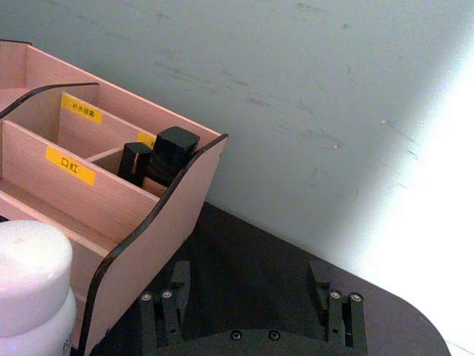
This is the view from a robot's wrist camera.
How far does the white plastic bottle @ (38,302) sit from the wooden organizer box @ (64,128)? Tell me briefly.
Just about 10.0 inches.
